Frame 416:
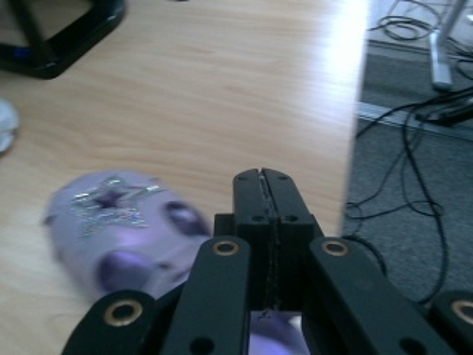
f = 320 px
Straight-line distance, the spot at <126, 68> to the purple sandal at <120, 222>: 223 millimeters.
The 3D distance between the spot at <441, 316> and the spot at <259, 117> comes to 231 millimeters.
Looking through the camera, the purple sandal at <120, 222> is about 146 millimeters away.
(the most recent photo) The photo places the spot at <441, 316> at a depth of 55 millimeters.
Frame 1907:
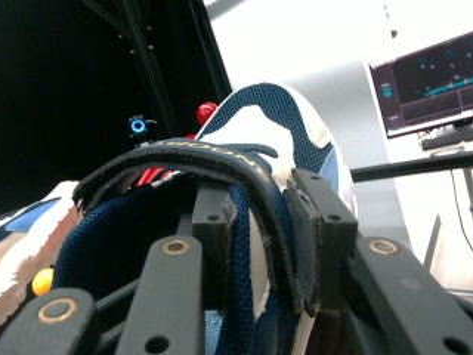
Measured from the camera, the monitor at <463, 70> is 1323 millimeters away.
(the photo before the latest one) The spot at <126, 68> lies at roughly 318 millimeters from the camera.
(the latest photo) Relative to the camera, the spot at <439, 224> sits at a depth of 2065 millimeters.
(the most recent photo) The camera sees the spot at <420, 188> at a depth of 1868 millimeters.
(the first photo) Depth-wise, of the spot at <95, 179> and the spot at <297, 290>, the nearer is the spot at <297, 290>.
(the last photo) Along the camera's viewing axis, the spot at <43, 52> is 1204 millimeters out.
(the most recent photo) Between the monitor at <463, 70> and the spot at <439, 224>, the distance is 1112 millimeters.
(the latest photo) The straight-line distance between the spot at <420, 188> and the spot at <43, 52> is 1995 millimeters.
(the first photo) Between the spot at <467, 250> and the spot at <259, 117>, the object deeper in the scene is the spot at <467, 250>.
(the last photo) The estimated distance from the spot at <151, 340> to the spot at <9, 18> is 1460 millimeters.
